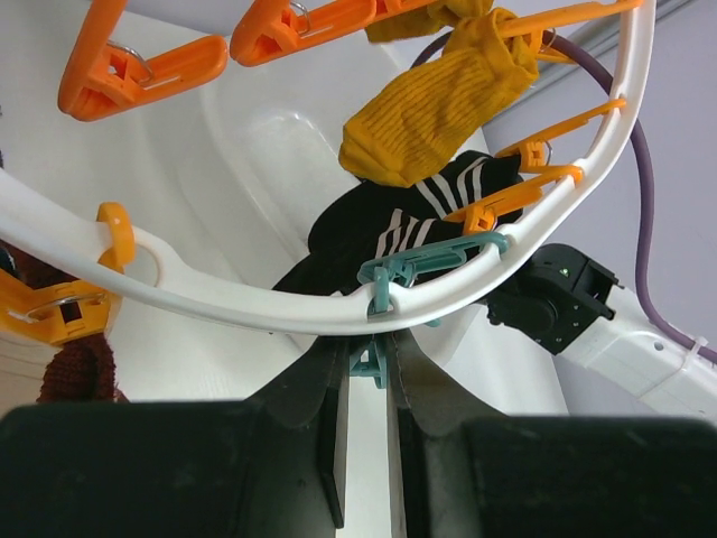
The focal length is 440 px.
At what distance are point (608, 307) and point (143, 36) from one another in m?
0.518

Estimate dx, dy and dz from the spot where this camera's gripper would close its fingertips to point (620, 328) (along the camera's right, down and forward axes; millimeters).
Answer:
(187, 24, 169)

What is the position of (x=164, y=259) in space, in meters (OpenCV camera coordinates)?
(-0.048, -0.002, 0.105)

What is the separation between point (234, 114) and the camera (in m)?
0.486

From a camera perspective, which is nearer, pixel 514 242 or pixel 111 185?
pixel 514 242

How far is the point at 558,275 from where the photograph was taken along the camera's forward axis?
333mm

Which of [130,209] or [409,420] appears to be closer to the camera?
[409,420]

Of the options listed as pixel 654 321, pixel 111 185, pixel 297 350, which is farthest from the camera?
pixel 297 350

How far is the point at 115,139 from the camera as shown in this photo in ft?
1.359

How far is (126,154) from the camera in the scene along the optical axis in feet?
1.367

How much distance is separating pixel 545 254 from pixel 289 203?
0.298 metres

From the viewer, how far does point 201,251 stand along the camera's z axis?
437 millimetres

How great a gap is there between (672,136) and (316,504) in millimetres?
823

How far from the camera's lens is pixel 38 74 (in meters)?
0.388

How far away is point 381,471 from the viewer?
50.8 centimetres

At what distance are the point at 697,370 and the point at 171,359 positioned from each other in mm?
421

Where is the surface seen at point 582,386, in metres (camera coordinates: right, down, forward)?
(0.405, 0.216, 0.808)

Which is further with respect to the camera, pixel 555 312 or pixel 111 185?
pixel 111 185

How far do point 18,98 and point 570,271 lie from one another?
48.3cm

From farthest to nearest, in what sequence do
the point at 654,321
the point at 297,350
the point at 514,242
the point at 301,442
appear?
the point at 297,350 > the point at 654,321 > the point at 514,242 > the point at 301,442

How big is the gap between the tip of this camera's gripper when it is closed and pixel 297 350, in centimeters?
34.5

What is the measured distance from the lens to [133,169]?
417mm

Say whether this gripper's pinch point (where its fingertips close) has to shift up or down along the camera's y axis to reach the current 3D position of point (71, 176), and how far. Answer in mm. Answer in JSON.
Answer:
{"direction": "up", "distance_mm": 101}

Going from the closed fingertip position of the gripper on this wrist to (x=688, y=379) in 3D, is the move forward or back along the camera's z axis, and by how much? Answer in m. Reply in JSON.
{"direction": "forward", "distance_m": 0.159}

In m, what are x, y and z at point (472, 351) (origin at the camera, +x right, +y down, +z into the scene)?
(0.168, 0.127, 0.678)

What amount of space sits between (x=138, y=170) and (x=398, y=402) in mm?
425

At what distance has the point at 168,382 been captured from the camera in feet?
1.272
